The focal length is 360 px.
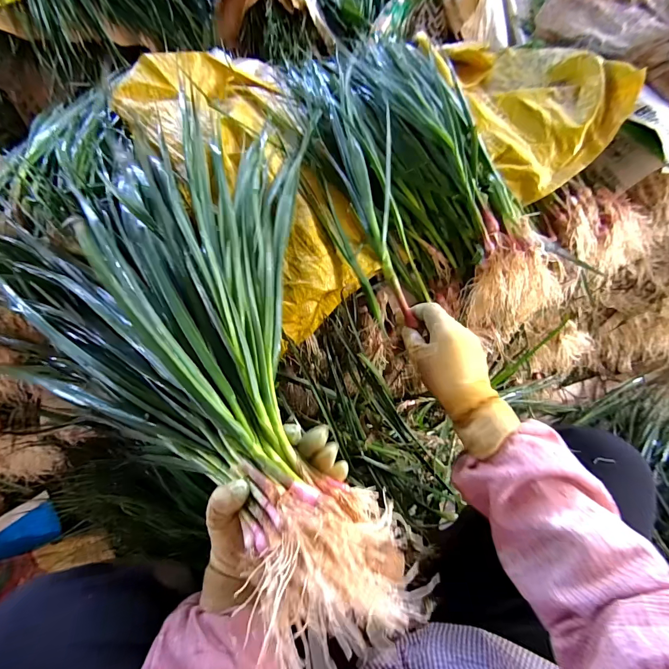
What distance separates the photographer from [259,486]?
0.938 ft

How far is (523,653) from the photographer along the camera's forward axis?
1.147 ft

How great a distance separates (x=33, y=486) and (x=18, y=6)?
894 mm

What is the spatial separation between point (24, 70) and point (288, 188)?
73.7 centimetres

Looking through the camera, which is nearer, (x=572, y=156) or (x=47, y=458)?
(x=572, y=156)

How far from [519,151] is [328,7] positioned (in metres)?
0.598

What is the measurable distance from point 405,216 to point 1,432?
0.708 metres

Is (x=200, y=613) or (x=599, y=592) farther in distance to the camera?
(x=200, y=613)

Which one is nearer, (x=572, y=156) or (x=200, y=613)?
(x=200, y=613)

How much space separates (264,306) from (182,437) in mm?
148

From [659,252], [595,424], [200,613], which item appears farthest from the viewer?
[595,424]

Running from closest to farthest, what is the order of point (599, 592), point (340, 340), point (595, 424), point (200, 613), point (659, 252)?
point (599, 592), point (200, 613), point (340, 340), point (659, 252), point (595, 424)

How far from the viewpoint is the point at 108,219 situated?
452mm

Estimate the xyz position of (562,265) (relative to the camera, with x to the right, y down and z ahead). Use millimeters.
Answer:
(348, -105, 554)

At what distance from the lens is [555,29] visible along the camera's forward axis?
2.146 ft

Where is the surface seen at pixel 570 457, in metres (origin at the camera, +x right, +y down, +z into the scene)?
(0.213, 0.111, 0.327)

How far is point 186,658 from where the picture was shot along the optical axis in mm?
280

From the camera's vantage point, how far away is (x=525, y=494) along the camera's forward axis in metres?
0.316

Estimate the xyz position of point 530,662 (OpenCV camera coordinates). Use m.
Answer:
(0.185, 0.310, 0.343)

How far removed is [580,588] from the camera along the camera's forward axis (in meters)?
0.277

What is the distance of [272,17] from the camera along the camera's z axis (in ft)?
2.505

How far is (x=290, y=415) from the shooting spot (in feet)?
1.744

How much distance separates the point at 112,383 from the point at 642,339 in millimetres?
918
